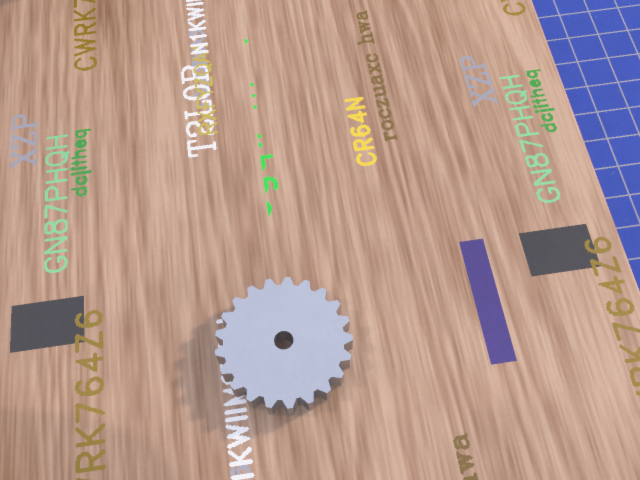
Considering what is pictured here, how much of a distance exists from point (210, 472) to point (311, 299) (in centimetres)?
7.4

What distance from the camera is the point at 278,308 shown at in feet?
0.98

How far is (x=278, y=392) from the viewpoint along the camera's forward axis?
28.3cm

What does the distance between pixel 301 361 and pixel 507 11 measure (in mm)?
208

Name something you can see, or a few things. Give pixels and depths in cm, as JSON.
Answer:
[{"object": "gear", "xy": [291, 365], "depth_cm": 28.8}]

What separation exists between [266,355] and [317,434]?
0.04m

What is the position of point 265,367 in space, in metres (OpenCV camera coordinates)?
(-0.020, 0.048, 0.288)

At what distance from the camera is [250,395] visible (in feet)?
0.93

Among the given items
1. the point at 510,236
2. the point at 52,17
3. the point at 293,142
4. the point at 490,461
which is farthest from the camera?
the point at 52,17

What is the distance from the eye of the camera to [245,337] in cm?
29.3

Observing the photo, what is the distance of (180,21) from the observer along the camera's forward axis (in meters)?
0.38

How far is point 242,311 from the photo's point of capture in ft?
0.98

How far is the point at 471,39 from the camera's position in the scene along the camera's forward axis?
37.2 centimetres

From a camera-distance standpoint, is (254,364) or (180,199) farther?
(180,199)

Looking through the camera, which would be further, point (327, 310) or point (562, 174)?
point (562, 174)

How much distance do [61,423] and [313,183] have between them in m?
0.14

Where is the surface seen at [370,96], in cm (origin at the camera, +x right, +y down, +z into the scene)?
(2.4, -6.7, 35.7)

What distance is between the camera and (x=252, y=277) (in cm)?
31.6
